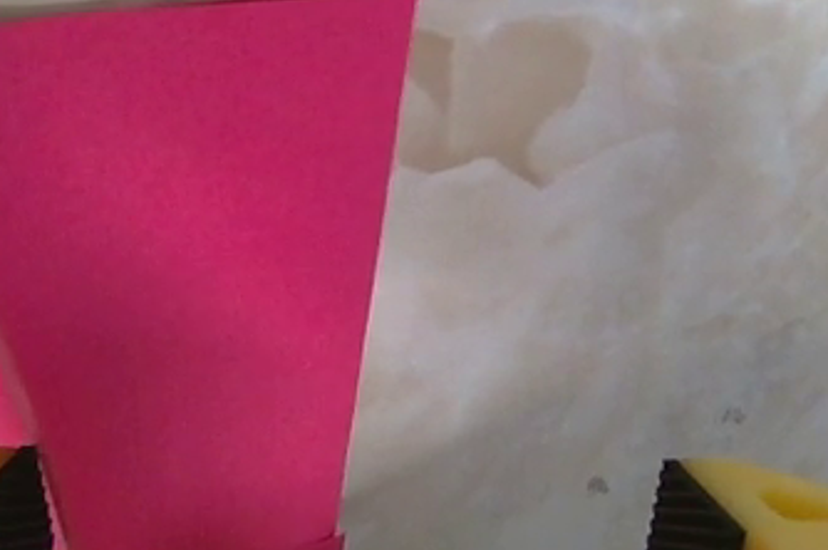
my fingertips and the paper seen at [152, 187]: how far apart? Use centimetres. Leave out the unit.
4.3
